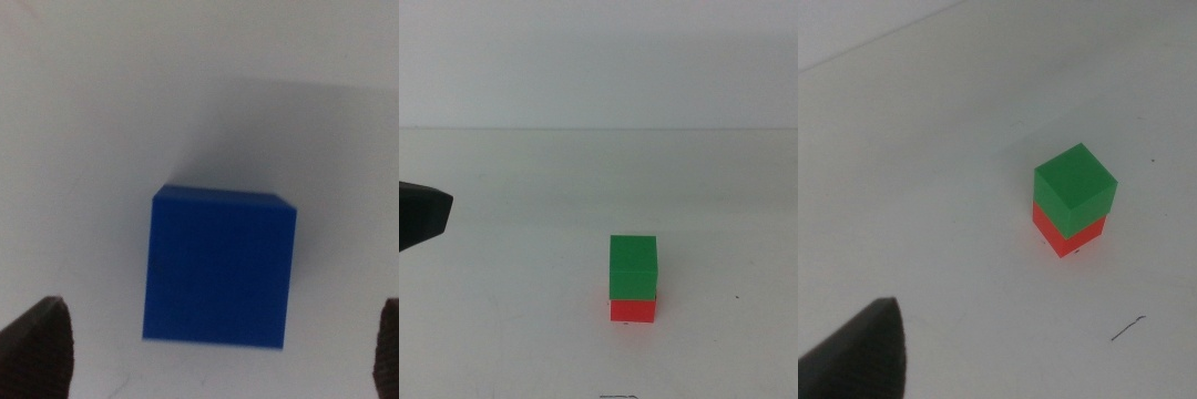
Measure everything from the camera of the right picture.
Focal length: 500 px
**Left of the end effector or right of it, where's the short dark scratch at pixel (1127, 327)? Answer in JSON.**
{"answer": "right"}

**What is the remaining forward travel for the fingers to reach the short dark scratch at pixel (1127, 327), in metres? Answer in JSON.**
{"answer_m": 0.269}

